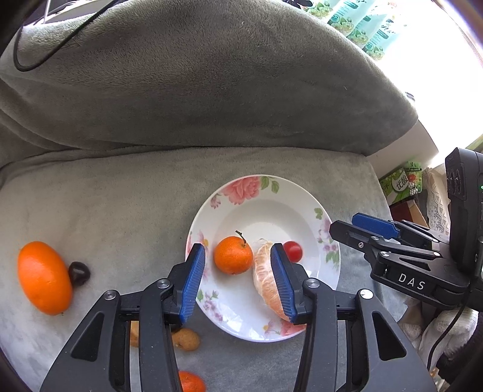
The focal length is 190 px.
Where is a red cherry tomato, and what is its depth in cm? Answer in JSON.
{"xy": [293, 251], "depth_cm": 19.0}
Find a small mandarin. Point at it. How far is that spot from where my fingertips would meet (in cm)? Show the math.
Where the fingertips would meet: at (237, 248), depth ≈ 13.1 cm
Small mandarin: at (233, 255), depth ≈ 16.0 cm
Ahead = object depth − fingertip depth = 16.0 − 13.1 = 2.9 cm
Right of the fingertips ≈ -0.4 cm
Down from the fingertips ≈ 1.4 cm
Straight-line distance = √(ahead² + right² + down²) = √(2.9² + (-0.4)² + 1.4²) = 3.2 cm
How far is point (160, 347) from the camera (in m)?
0.04
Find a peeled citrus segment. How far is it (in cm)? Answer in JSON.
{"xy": [264, 271], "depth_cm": 16.6}
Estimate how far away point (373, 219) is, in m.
0.16
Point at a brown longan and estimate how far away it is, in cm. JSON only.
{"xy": [187, 339], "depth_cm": 12.8}
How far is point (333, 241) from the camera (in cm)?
20.6
